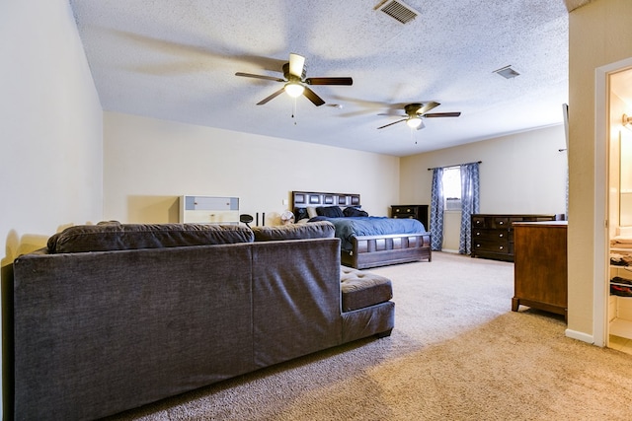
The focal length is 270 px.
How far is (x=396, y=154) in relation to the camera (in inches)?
320

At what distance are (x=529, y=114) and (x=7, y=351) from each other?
662 cm

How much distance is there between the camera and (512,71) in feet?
10.8

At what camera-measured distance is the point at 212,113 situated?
477 centimetres

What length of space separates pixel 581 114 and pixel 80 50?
4.52m

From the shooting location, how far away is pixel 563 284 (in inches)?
98.2

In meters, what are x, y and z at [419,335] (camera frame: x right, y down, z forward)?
(0.85, 1.04, 2.26)

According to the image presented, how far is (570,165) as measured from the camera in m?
2.27

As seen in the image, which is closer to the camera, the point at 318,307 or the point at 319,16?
the point at 318,307

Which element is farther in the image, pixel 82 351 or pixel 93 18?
pixel 93 18

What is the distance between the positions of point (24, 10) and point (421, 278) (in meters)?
4.64

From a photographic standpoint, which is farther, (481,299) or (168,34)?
(481,299)

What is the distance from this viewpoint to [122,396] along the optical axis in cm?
132

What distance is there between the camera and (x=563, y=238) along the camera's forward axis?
251 cm

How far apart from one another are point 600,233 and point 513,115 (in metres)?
3.60

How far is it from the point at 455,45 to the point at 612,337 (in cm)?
293

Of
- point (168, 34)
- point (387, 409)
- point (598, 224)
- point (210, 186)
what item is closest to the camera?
point (387, 409)

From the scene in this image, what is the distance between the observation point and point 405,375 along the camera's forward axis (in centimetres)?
171

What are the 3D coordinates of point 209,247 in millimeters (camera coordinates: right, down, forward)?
(-599, 212, 1543)

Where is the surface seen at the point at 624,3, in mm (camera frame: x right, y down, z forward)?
(2248, -1510, 1990)

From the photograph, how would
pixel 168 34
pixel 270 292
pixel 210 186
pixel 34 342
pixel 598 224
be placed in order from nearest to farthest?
pixel 34 342 → pixel 270 292 → pixel 598 224 → pixel 168 34 → pixel 210 186

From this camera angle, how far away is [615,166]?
233 centimetres

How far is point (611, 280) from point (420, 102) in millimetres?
3111
